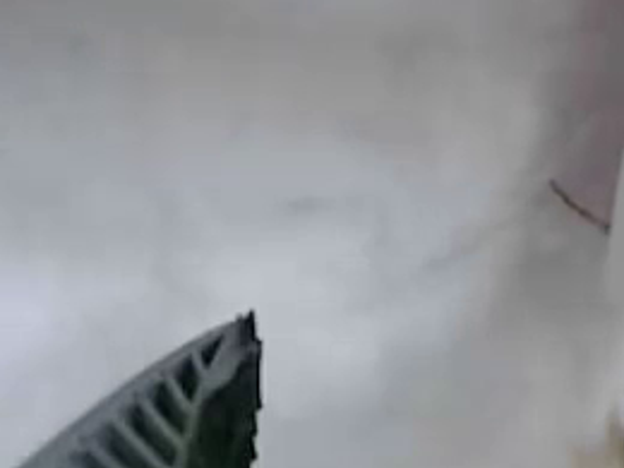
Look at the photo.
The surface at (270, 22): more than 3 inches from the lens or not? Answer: Yes
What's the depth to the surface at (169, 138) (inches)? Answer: 5.7 inches
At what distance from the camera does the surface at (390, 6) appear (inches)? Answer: 5.5 inches
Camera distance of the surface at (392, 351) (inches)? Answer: 6.2 inches
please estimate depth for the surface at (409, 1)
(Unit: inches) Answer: 5.5 inches
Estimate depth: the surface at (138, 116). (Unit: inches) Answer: 5.7 inches
